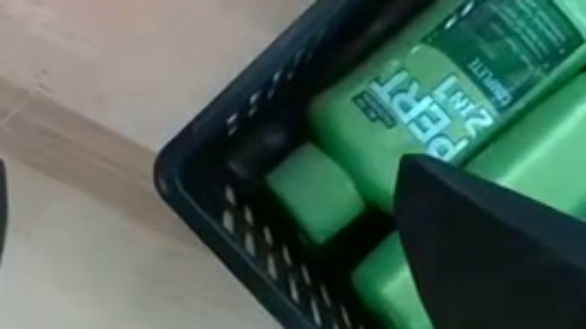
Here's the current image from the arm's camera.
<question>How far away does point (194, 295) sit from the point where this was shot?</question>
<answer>19.9 cm</answer>
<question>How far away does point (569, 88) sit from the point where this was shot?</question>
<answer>18.5 cm</answer>
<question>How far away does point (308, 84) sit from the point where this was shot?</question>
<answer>19.4 cm</answer>
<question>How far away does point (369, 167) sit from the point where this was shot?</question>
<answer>17.8 cm</answer>
